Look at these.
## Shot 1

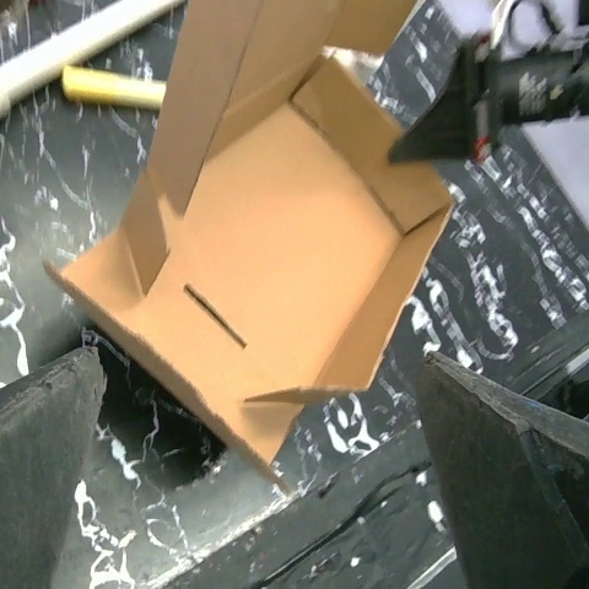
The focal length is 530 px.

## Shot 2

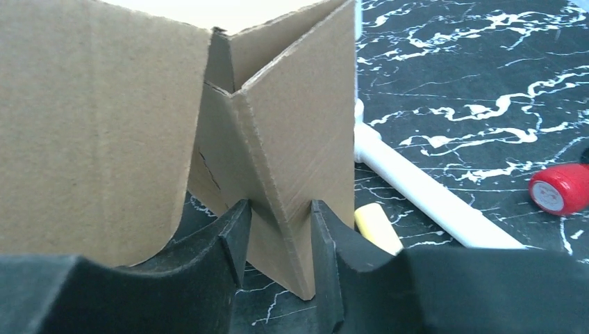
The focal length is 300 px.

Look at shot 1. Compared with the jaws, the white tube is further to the left in the image.
